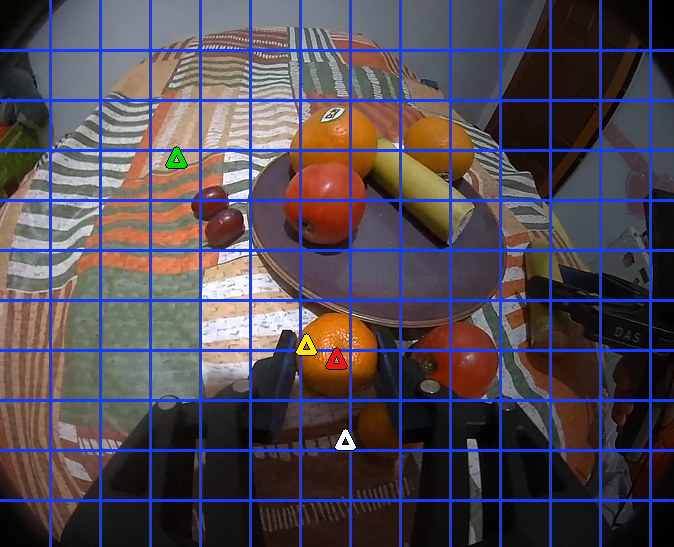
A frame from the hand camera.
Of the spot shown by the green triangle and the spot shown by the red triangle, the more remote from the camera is the spot shown by the green triangle.
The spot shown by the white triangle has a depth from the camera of 10.4 centimeters.
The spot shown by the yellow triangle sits 10.3 centimeters from the camera.
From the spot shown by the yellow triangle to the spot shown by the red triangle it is 1.4 centimeters.
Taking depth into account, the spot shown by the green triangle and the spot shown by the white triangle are 26.2 centimeters apart.
